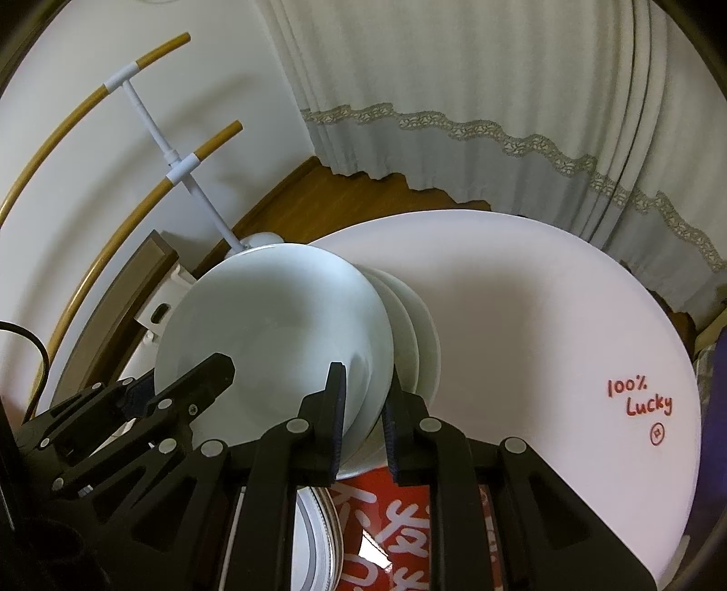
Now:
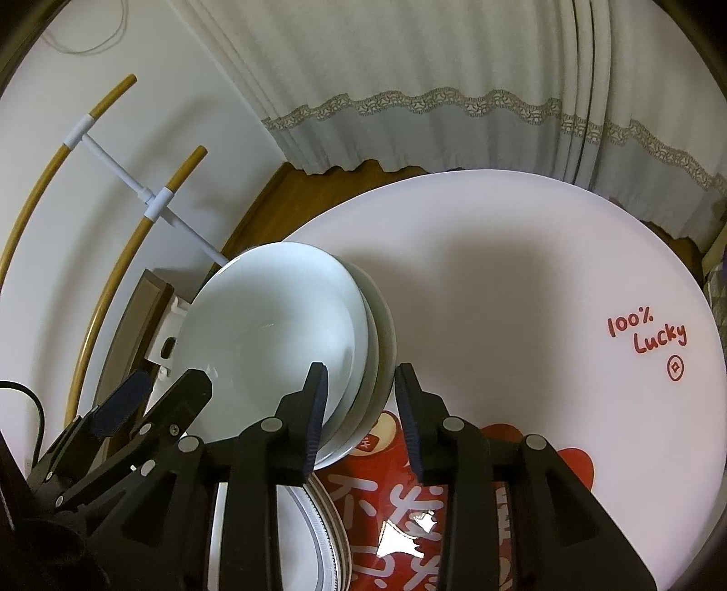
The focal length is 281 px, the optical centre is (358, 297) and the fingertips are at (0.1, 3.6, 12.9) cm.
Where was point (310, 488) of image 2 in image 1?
[317, 491]
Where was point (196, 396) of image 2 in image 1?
[219, 380]
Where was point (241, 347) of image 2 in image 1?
[248, 337]
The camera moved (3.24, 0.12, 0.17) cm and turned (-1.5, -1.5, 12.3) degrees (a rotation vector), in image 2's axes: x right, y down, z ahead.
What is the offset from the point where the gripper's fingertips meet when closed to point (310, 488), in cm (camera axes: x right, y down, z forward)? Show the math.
Same point in image 1: (317, 491)
Lens distortion: too large to triangulate
Depth ≈ 13.6 cm
Right of the camera ≈ -2.8 cm
Down from the camera ≈ 11.3 cm
From the fingertips = (right, down, depth) − fingertips = (-2.8, 11.3, 13.6) − (0.1, 3.6, 12.9) = (-2.9, 7.7, 0.7) cm
Between the fingers? no
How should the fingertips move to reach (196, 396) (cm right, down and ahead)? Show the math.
Same point in image 1: (219, 380)
Lens distortion: too large to triangulate
Depth ≈ 11.1 cm
Right of the camera ≈ -7.7 cm
Down from the camera ≈ 4.7 cm
From the fingertips = (right, down, depth) − fingertips = (-7.7, 4.7, 11.1) − (0.1, 3.6, 12.9) = (-7.8, 1.1, -1.8) cm
Between the fingers? no
